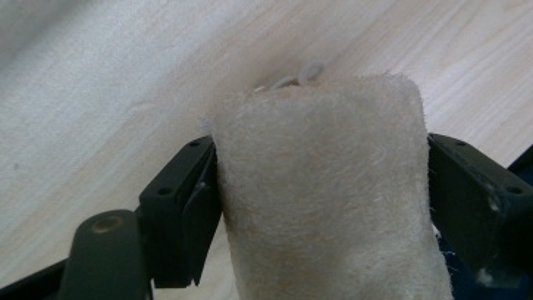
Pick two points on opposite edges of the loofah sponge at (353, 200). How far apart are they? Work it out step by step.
True size ≈ 5.2 cm
Opposite edges: (227, 220), (425, 189)
Size in pixels = √((425 - 227)² + (220 - 189)²) = 200 px
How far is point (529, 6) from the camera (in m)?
0.145
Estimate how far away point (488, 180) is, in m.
0.071
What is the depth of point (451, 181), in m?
0.082
